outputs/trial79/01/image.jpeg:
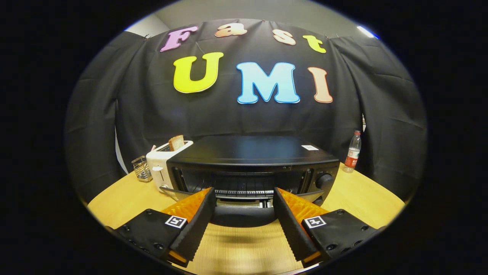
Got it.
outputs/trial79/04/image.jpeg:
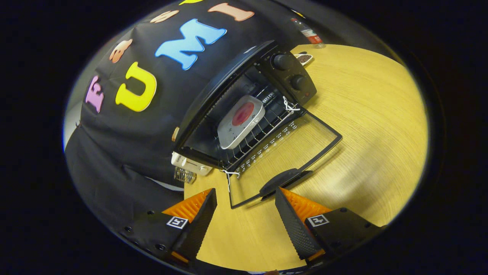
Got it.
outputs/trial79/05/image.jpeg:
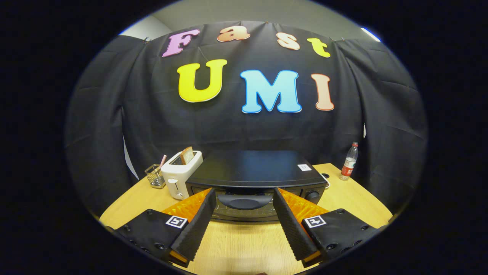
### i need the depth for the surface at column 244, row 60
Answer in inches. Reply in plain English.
The camera sees the surface at column 244, row 60 at a depth of 24.3 inches.

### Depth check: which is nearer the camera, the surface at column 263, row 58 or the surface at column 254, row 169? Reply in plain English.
Looking at the surface at column 263, row 58 and the surface at column 254, row 169, the camera sits closer to the surface at column 254, row 169.

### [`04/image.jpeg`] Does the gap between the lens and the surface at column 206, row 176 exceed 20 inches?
no

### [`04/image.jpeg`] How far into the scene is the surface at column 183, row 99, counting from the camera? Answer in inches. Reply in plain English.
From the lens, the surface at column 183, row 99 is about 22.3 inches away.

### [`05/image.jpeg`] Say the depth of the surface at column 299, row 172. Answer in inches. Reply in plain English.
In camera coordinates, the surface at column 299, row 172 has a depth of 10.1 inches.

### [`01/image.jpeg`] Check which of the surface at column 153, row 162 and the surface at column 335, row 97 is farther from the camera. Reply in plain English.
Between the surface at column 153, row 162 and the surface at column 335, row 97, the more distant from the lens is the surface at column 335, row 97.

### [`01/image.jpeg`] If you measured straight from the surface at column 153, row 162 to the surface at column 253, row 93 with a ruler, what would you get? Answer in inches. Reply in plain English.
The distance from the surface at column 153, row 162 to the surface at column 253, row 93 is 22.3 inches.

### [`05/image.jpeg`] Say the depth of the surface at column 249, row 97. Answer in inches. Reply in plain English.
The surface at column 249, row 97 is at a depth of 26.1 inches.

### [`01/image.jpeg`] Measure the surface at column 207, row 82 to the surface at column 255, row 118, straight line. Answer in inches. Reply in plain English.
The surface at column 255, row 118 lies at a distance from the surface at column 207, row 82 of about 13.6 inches.

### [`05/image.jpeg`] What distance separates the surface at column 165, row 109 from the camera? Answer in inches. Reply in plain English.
Looking through the camera, the surface at column 165, row 109 is about 25.0 inches away.

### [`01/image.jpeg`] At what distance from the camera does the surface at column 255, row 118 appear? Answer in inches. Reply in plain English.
The range from the camera to the surface at column 255, row 118 is 24.4 inches.

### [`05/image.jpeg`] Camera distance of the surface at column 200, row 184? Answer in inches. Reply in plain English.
The estimated depth of the surface at column 200, row 184 from the camera is 8.4 inches.

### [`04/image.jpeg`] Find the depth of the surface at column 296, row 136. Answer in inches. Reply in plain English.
Relative to the camera, the surface at column 296, row 136 sits at a depth of 10.5 inches.

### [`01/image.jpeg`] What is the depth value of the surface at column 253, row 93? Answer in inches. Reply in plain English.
Relative to the camera, the surface at column 253, row 93 sits at a depth of 23.5 inches.

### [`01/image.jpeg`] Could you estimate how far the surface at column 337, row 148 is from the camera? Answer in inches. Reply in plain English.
The distance between the camera and the surface at column 337, row 148 comes out to 26.6 inches.

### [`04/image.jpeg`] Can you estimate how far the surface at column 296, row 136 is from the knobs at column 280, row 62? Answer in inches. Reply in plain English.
Measured in 3D, the distance from the knobs at column 280, row 62 to the surface at column 296, row 136 is 7.3 inches.

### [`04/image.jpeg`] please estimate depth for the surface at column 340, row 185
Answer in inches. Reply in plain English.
The surface at column 340, row 185 sits 5.7 inches from the camera.

